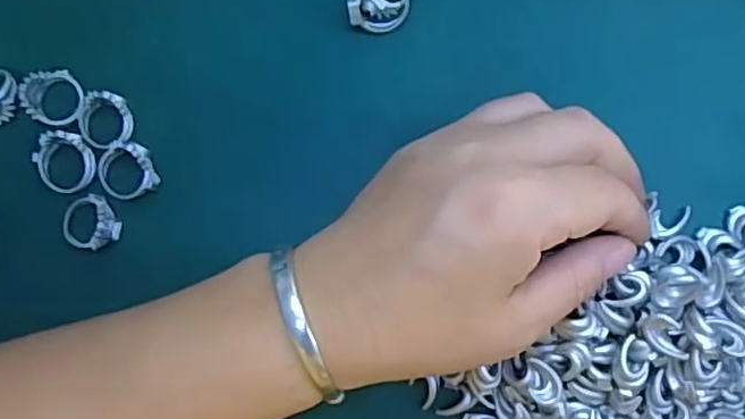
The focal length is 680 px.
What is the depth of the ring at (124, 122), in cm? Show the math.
Edge pixels: (105, 90), (105, 150)
Real size: about 2.3 cm
Size in the image = 150 - 90 = 60 px
Depth = focal length * real size / size in the image = 680 * 2.3 / 60 = 26.1 cm
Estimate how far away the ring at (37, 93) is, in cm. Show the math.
Edge pixels: (18, 97), (85, 97)
Real size: about 2.7 cm
Size in the image = 85 - 18 = 67 px
Depth = focal length * real size / size in the image = 680 * 2.7 / 67 = 27.4 cm
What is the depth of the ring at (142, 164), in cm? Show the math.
Edge pixels: (100, 183), (152, 160)
Real size: about 2.3 cm
Size in the image = sqrt((152 - 100)^2 + (183 - 160)^2) = 57 px
Depth = focal length * real size / size in the image = 680 * 2.3 / 57 = 27.4 cm
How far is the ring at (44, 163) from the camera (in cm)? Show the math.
Edge pixels: (32, 160), (96, 160)
Real size: about 2.6 cm
Size in the image = 96 - 32 = 64 px
Depth = focal length * real size / size in the image = 680 * 2.6 / 64 = 27.6 cm
